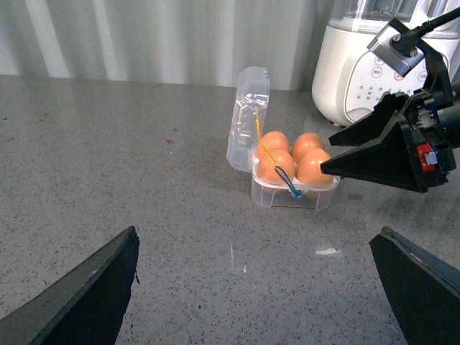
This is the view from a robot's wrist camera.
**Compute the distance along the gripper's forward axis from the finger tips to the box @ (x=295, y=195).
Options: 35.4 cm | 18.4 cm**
18.4 cm

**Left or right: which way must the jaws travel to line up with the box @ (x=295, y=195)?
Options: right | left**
right

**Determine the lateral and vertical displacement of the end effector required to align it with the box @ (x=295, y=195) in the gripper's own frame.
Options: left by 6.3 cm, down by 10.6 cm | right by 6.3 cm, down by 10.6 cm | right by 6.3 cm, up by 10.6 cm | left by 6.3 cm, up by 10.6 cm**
right by 6.3 cm, down by 10.6 cm

